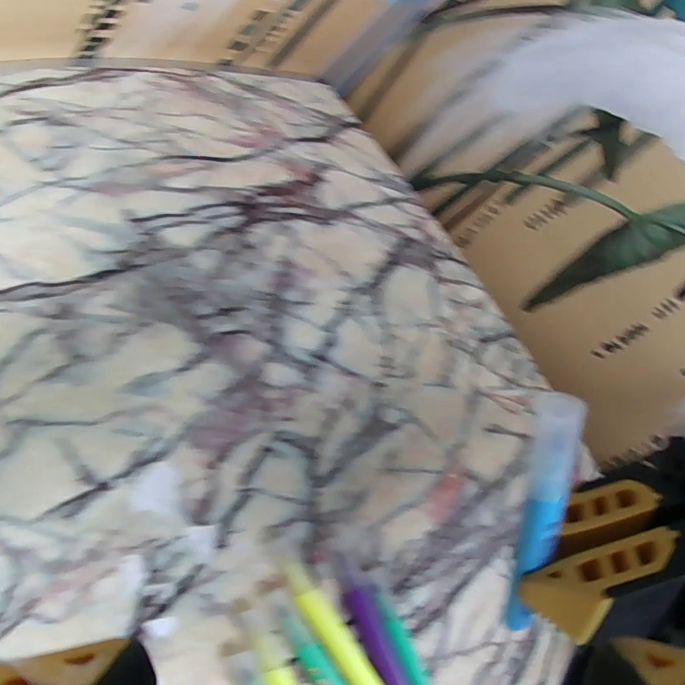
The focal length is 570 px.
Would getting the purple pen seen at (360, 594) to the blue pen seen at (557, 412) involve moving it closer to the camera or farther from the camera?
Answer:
closer
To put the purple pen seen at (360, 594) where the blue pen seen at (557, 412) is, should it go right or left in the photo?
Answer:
right
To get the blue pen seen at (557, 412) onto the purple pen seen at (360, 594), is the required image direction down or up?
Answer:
down
